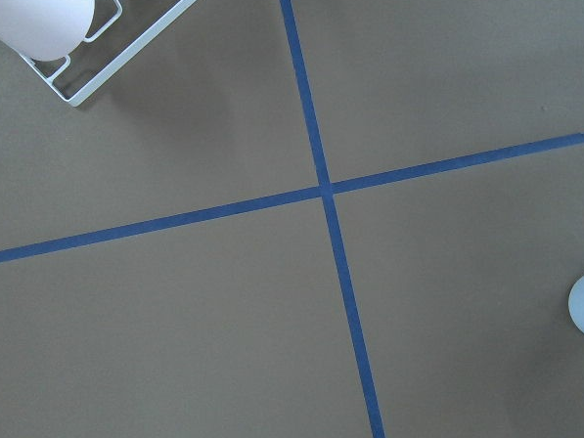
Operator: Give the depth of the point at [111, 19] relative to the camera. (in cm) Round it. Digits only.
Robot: 41
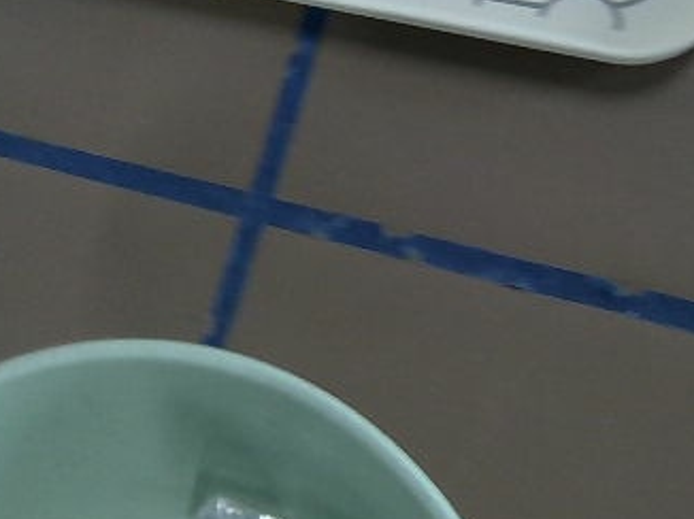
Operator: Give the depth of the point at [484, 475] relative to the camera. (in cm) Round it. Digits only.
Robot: 32
